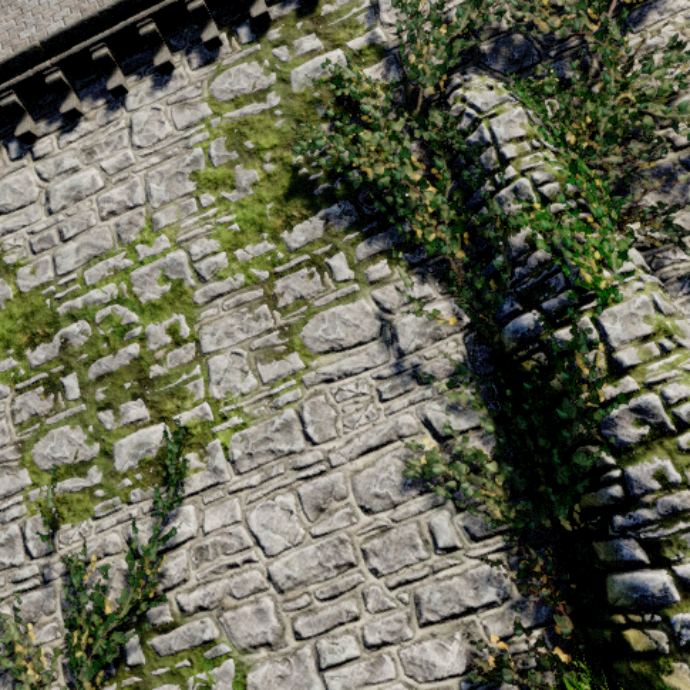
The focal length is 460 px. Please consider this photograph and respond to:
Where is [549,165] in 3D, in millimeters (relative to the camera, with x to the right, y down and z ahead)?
(2921, -2535, 6236)

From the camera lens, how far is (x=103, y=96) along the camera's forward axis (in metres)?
9.15

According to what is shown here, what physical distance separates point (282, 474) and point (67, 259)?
18.3 feet

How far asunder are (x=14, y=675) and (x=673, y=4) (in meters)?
14.5

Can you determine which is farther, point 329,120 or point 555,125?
point 329,120

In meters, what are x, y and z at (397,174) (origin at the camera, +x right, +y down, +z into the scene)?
(0.83, -2.60, 6.92)

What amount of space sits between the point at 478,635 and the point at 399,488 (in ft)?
7.08

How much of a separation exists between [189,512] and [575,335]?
6.17 metres

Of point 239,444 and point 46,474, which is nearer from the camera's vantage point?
point 239,444

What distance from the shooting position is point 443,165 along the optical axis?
22.9ft

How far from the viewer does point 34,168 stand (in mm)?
9221

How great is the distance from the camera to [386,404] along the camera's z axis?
6.80 meters

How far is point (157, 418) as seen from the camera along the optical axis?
7.68m

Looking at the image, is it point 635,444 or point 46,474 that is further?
point 46,474

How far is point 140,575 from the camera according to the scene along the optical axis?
7.03 m

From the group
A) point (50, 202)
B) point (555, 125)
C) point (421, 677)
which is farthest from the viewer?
point (50, 202)

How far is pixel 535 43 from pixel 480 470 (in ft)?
22.6

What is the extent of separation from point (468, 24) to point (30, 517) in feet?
35.9

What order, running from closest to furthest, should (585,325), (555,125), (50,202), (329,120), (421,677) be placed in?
(585,325), (421,677), (555,125), (329,120), (50,202)

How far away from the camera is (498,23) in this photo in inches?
294

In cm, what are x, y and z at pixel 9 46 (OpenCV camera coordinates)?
(-628, -564, 923)

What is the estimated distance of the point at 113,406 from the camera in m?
7.91

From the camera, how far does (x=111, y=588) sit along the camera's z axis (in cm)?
711
